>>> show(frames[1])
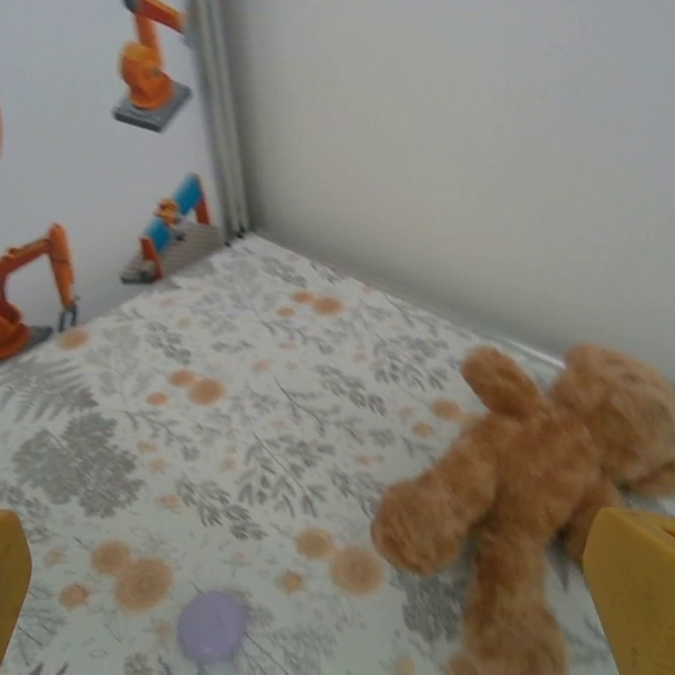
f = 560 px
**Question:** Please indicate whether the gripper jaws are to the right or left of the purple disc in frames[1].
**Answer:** Right.

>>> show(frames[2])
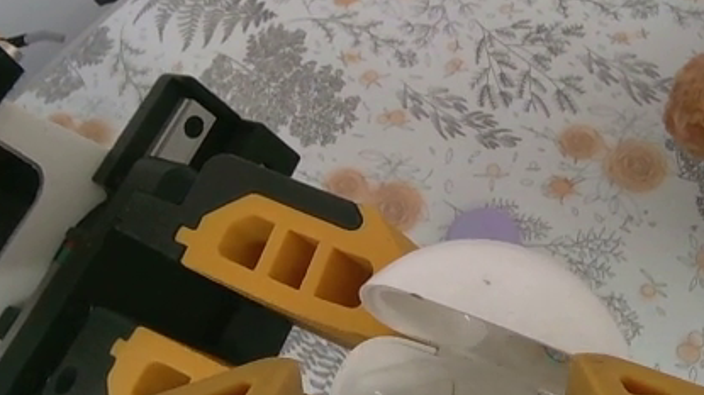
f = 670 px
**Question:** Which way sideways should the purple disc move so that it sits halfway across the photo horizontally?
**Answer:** Left.

